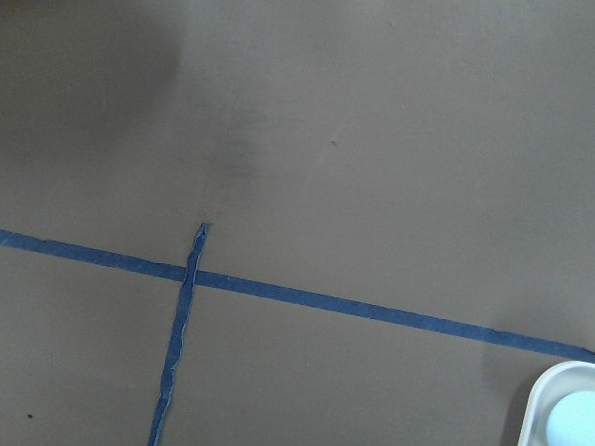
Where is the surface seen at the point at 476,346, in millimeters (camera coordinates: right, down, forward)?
(126, 87, 309)

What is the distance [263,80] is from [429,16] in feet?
0.409

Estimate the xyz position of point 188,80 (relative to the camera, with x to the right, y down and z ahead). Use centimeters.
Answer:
(-7.4, -9.7, 29.9)

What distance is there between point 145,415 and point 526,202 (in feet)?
0.991

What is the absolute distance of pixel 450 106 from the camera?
0.309 meters

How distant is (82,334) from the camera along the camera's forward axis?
295 millimetres

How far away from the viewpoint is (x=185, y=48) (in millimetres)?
299

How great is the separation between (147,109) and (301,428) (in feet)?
0.794

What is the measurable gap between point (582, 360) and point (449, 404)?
102 millimetres

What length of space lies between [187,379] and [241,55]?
0.223 metres

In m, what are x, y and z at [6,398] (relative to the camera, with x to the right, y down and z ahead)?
(-0.195, 0.117, 0.293)

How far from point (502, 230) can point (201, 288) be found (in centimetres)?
21.4

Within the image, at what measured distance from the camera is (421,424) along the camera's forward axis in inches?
12.08

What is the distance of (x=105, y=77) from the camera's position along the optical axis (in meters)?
0.297

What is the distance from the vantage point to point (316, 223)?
0.304m

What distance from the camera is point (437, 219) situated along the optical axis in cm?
30.8

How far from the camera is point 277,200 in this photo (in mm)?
302

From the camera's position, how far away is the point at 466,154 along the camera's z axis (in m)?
0.309
